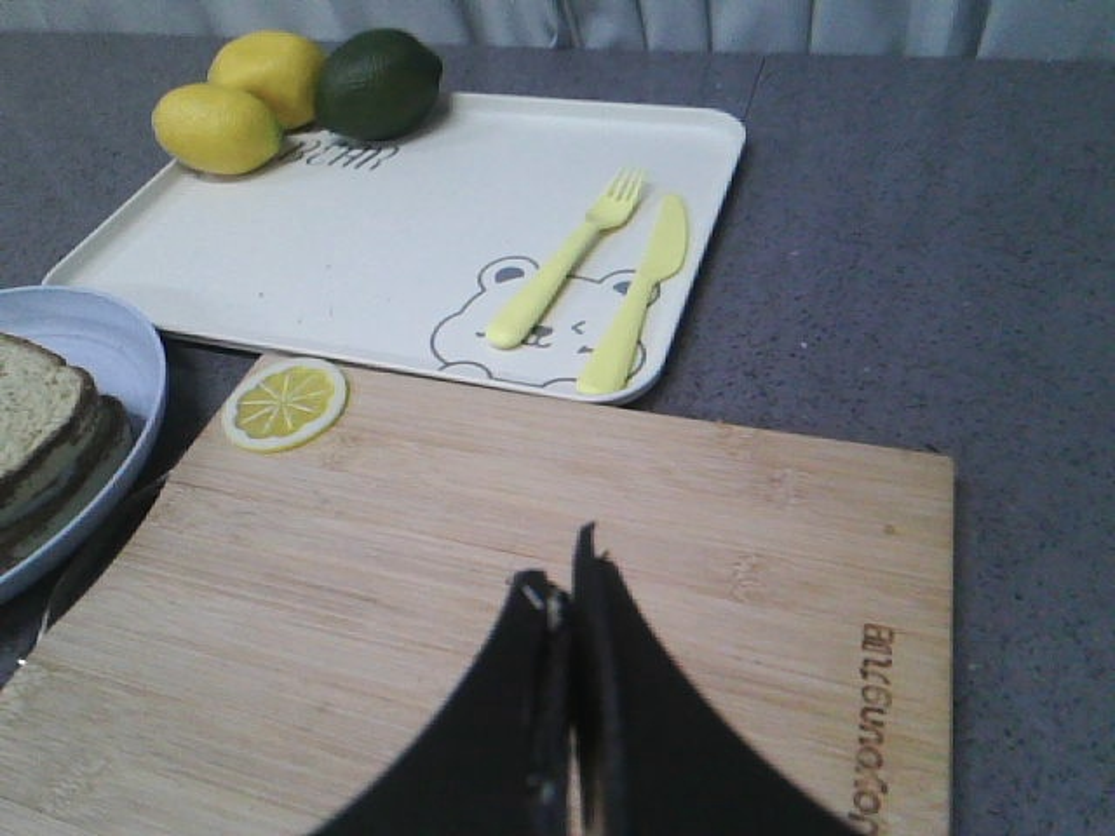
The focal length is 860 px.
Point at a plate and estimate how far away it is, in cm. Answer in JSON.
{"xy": [377, 256], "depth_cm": 51.1}
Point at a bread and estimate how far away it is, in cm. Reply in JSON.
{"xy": [63, 431], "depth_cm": 36.8}
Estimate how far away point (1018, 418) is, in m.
0.379
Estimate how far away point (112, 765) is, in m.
0.299
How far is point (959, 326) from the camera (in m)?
0.423
